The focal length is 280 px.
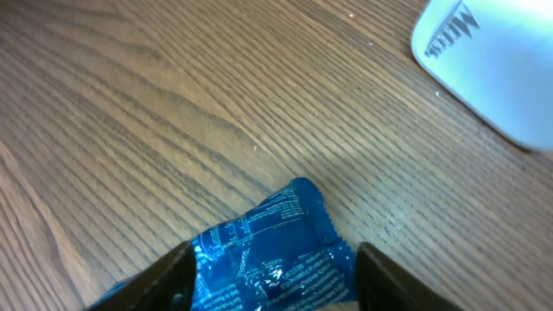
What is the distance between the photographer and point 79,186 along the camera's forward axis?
0.175 metres

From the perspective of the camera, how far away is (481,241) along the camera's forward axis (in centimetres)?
13.7

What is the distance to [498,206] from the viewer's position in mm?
139

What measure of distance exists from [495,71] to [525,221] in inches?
2.96

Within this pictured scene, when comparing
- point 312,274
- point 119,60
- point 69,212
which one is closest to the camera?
point 312,274

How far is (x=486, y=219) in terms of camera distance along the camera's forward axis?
13.9cm

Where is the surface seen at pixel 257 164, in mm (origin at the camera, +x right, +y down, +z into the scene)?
(-9, 6, 162)

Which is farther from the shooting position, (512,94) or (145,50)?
(145,50)

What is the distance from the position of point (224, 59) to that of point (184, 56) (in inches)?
1.10

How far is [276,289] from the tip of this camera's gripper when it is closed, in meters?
0.036

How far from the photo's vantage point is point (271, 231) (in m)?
0.129

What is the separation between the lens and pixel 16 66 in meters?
0.205

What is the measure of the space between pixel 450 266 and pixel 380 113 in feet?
0.281

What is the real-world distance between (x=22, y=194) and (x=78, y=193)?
41 mm

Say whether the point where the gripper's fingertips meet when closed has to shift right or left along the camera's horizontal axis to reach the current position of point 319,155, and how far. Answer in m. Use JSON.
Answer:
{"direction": "right", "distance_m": 0.026}

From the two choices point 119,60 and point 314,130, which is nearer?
point 314,130

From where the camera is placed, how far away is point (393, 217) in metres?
0.145

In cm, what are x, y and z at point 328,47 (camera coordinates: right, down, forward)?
(3.4, -6.6, 17.3)

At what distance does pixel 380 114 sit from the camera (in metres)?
0.159

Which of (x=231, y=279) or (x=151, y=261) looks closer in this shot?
(x=231, y=279)

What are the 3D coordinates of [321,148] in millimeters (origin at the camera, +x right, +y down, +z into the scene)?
(27, -3, 159)

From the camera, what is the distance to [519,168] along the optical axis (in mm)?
142

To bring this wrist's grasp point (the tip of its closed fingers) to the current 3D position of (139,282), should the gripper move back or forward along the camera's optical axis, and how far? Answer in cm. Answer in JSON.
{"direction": "back", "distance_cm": 2.9}

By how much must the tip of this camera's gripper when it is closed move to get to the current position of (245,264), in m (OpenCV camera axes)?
(-0.012, 0.015, 0.031)

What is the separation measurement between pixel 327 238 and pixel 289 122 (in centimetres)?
7.0

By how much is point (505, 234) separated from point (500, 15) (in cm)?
10.1

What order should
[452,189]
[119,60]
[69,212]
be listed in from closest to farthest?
[452,189] < [69,212] < [119,60]
